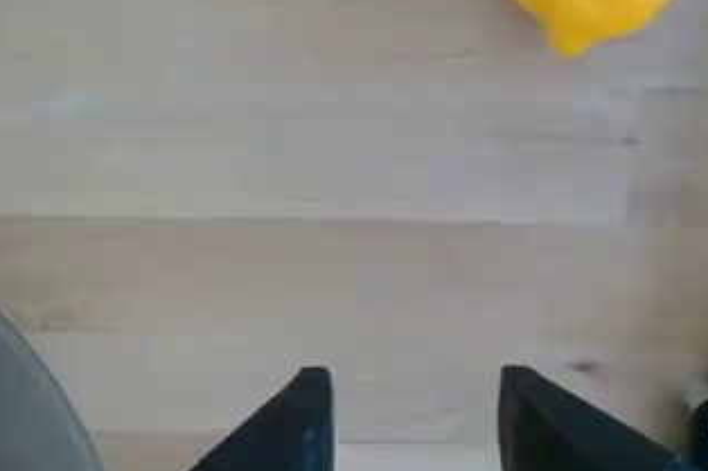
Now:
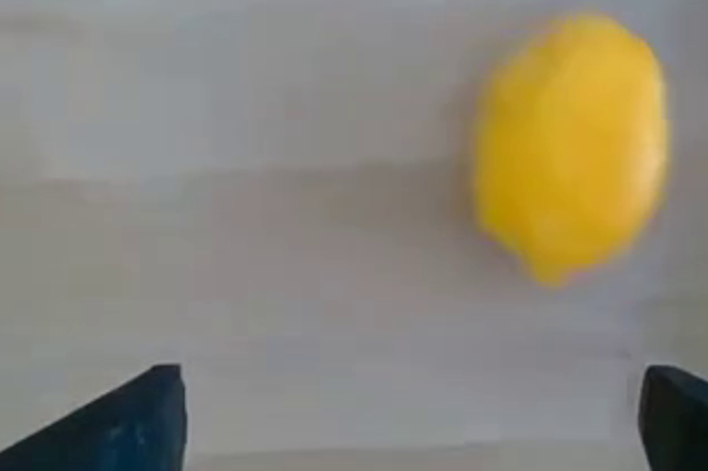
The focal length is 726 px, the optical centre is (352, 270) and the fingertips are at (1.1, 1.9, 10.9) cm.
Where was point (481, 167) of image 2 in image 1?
out of view
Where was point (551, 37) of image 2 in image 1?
out of view
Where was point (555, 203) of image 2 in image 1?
out of view
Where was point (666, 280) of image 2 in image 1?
[689, 63]
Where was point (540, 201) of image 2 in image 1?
out of view
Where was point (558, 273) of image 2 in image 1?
[580, 44]
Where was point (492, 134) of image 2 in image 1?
out of view
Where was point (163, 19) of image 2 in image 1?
out of view
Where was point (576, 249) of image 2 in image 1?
[603, 22]
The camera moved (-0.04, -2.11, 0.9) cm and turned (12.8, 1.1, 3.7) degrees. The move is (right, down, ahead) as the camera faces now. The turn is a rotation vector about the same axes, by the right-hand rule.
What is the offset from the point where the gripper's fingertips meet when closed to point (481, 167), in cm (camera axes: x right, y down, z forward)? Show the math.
Same point in image 1: out of view, so can't triangulate
Depth by eye: about 20.7 cm
Right of the camera = (x - centre x) * depth / focal length = (481 - 352) * 20.7 / 726 = 3.7 cm
Down from the camera = (y - centre y) * depth / focal length = (167 - 270) * 20.7 / 726 = -2.9 cm
Offset = (right, down, depth) - fingertips = (3.7, -2.9, 20.7) - (1.1, 1.9, 10.9) = (2.6, -4.8, 9.8) cm
Between the fingers? no
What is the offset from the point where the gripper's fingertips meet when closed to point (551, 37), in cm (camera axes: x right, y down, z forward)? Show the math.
Same point in image 1: out of view, so can't triangulate
Depth by eye: about 20.3 cm
Right of the camera = (x - centre x) * depth / focal length = (551 - 352) * 20.3 / 726 = 5.6 cm
Down from the camera = (y - centre y) * depth / focal length = (37 - 270) * 20.3 / 726 = -6.5 cm
Offset = (right, down, depth) - fingertips = (5.6, -6.5, 20.3) - (1.1, 1.9, 10.9) = (4.5, -8.4, 9.4) cm
Between the fingers? no
